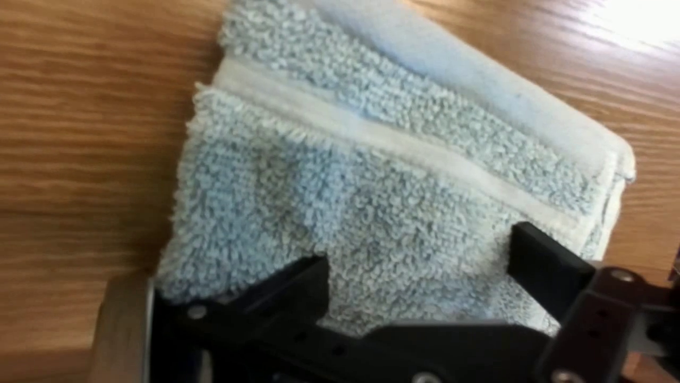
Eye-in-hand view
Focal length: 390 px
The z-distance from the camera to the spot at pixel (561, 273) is 0.125 m.
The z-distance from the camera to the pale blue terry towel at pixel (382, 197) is 0.133 m.
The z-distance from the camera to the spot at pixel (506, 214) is 0.153 m.
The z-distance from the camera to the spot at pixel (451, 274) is 0.148 m.
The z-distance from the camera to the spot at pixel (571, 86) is 0.163 m.
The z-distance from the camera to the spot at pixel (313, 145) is 0.122 m.
